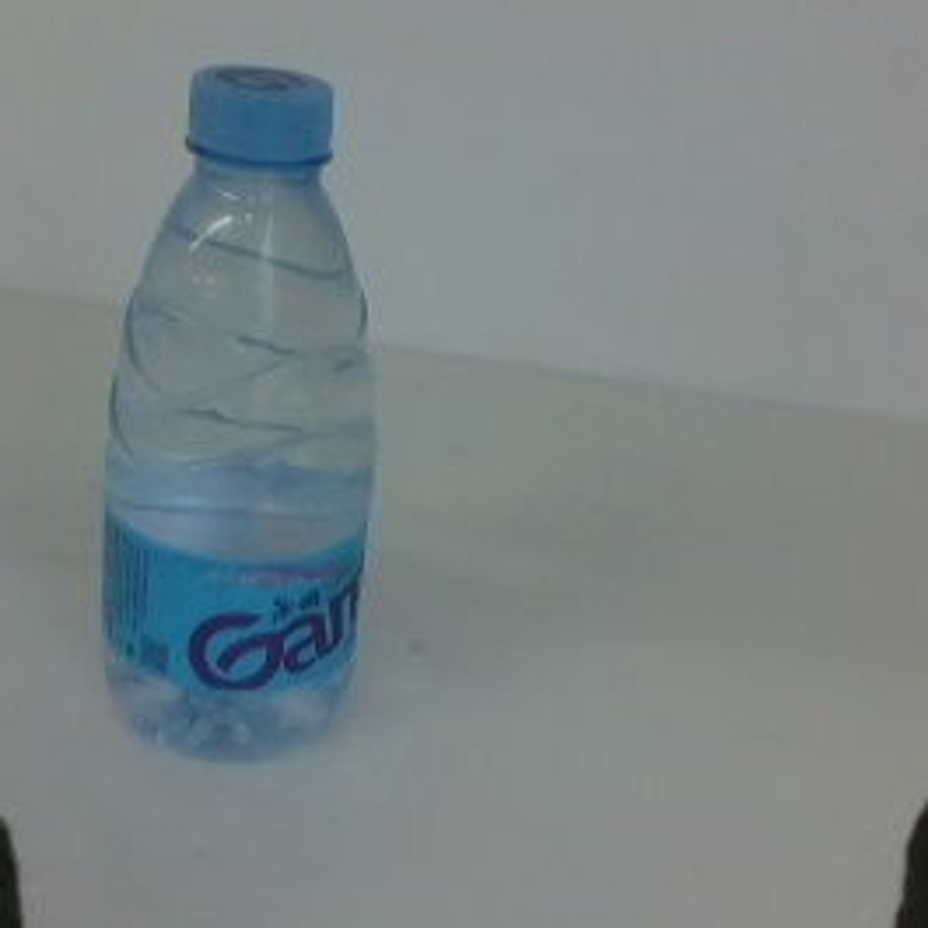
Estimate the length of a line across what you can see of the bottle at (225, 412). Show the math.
Real span ≈ 6.4 cm
Opposite edges: (110, 405), (373, 421)
Span in pixels = sqrt((373 - 110)^2 + (421 - 405)^2) = 263 px
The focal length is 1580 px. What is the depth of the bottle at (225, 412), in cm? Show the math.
Distance = focal length * real span / span in pixels = 1580 * 6.4 / 263 = 38.4 cm
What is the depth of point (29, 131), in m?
0.65
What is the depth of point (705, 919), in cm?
38.7
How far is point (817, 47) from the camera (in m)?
0.60
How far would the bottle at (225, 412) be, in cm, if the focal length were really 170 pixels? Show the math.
Distance = focal length * real span / span in pixels = 170 * 6.4 / 263 = 4.1 cm
